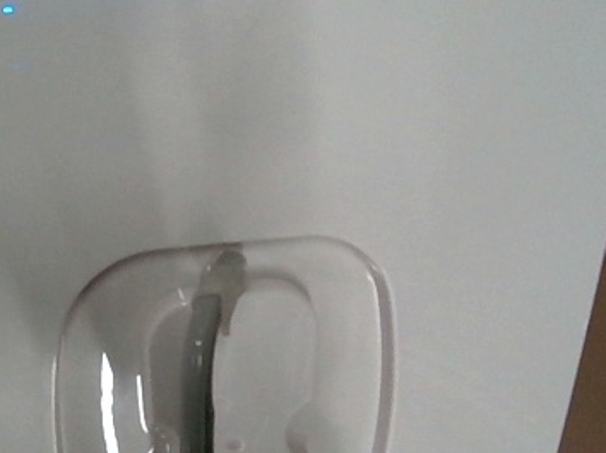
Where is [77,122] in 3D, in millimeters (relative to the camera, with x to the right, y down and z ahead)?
(-93, -43, 270)

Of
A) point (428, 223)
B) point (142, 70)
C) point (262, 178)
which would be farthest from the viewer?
point (428, 223)

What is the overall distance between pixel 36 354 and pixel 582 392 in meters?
0.37

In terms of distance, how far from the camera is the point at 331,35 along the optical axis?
0.30 m

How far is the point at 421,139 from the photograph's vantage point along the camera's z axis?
13.40 inches

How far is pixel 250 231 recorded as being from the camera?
313 mm

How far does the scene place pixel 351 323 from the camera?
339mm

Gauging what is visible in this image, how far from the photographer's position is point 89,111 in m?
0.27

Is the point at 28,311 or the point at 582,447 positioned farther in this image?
the point at 582,447

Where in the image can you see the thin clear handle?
[204, 347]

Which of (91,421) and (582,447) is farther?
(582,447)

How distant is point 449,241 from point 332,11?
136 millimetres

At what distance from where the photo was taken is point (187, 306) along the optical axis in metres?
0.29

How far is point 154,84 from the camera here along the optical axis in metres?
0.28

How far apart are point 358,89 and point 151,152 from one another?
0.10 meters

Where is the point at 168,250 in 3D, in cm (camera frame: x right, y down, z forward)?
(-6.1, 1.1, 29.5)

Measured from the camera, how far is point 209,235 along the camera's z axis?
304mm
